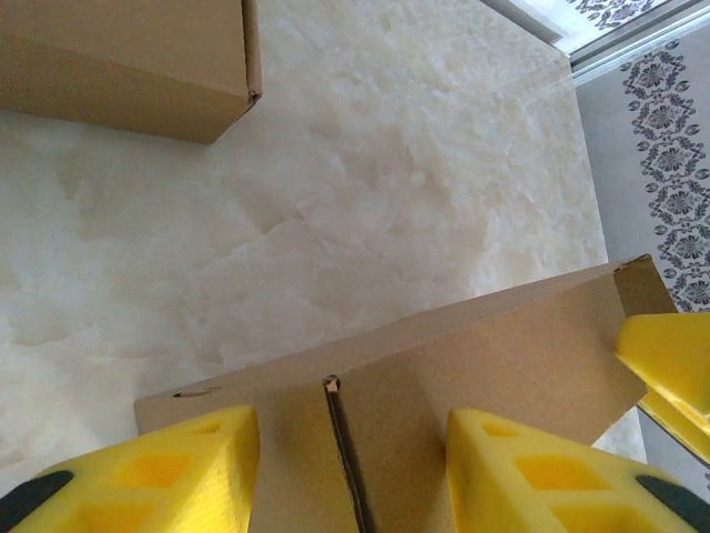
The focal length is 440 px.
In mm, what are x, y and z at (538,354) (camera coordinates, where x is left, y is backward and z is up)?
(-53, -122, -24)

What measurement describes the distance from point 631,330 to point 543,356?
4.7 centimetres

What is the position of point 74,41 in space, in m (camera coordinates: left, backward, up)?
(0.099, -0.156, 0.082)

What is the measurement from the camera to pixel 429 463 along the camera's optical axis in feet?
0.291

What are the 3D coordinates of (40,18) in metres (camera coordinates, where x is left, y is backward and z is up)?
(0.107, -0.150, 0.087)

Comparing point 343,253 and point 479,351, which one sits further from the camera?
point 343,253

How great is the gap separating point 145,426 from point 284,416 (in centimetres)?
12.1

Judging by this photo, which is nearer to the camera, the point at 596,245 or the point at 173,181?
the point at 173,181

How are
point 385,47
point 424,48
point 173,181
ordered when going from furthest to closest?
1. point 424,48
2. point 385,47
3. point 173,181

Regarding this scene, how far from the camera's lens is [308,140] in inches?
11.06

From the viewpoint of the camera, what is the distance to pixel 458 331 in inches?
4.17

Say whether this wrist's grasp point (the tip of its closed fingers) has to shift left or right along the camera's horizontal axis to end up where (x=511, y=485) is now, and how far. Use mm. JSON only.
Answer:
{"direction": "right", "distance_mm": 22}

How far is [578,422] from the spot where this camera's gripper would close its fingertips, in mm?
72

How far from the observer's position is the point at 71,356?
181 mm

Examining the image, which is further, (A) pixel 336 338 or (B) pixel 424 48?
(B) pixel 424 48

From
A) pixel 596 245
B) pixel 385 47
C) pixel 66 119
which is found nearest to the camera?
pixel 66 119

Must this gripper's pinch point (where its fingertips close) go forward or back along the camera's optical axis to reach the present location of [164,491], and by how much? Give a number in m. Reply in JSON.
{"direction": "back", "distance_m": 0.034}

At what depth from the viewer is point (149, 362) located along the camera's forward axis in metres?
0.200

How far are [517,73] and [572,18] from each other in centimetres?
16.2

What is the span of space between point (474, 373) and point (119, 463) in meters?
0.076

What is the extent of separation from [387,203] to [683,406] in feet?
0.726

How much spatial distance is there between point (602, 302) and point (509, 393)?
0.227 feet

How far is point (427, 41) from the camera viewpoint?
0.384 metres

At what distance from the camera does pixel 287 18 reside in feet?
0.938

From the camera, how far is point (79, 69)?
0.163 meters

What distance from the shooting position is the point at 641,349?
5.52 inches

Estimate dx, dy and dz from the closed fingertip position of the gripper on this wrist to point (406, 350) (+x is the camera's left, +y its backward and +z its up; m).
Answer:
(-0.012, -0.001, 0.017)
